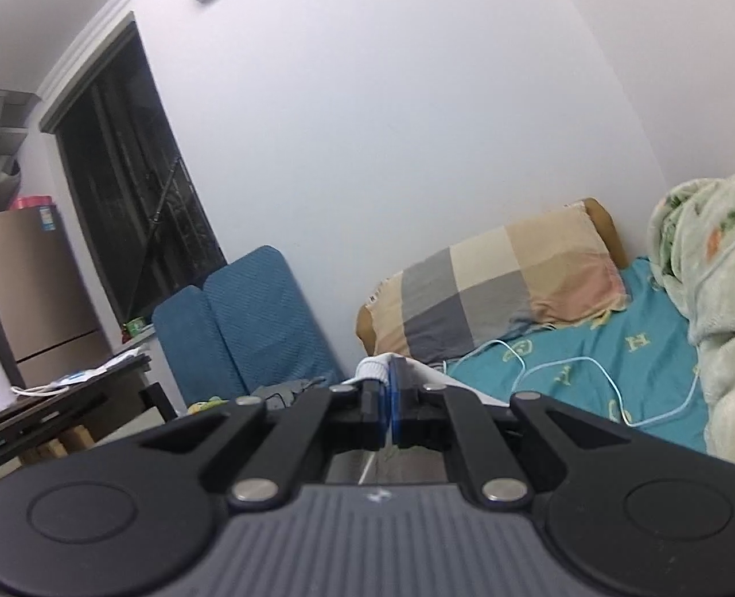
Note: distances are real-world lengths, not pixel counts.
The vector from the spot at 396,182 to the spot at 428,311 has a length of 18.7in.
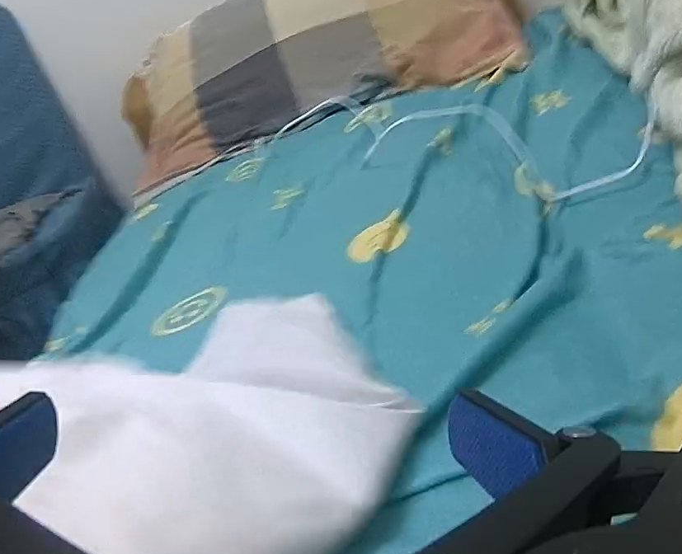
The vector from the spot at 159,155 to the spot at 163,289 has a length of 19.5in.
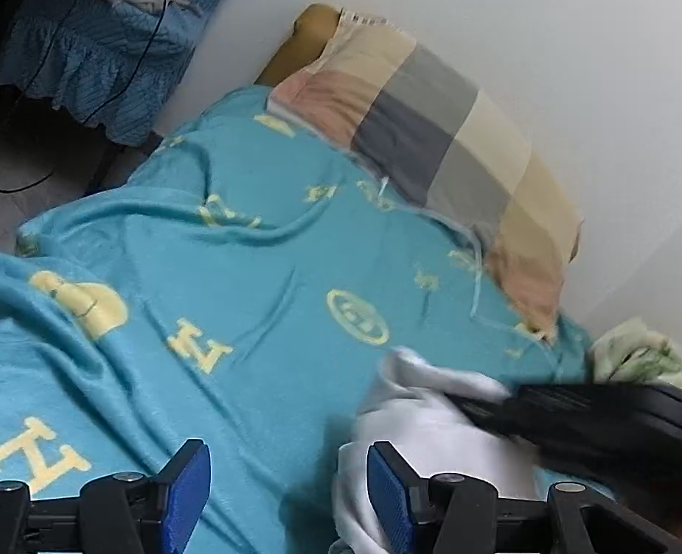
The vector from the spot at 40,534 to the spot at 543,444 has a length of 7.8in.
